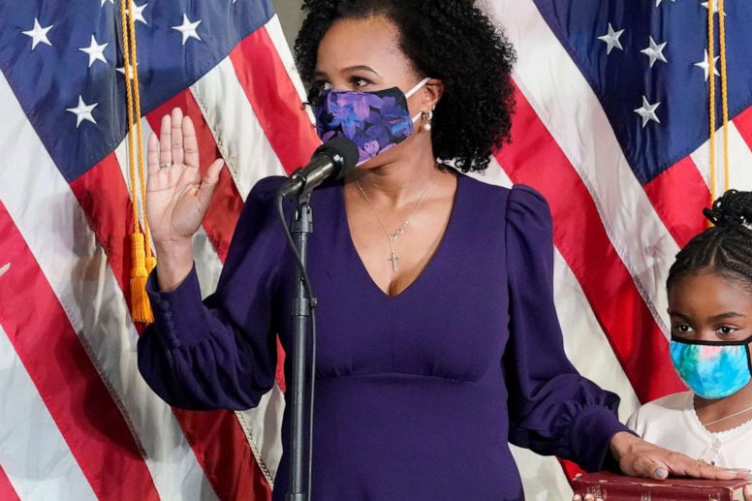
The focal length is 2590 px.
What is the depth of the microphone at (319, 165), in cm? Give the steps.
Edges: (282, 198), (354, 143)
True size across the view ≈ 11.9 cm
Apparent size = sqrt((354 - 282)^2 + (198 - 143)^2) = 91 px
Depth = focal length * true size / apparent size = 2590 * 11.9 / 91 = 338.7 cm
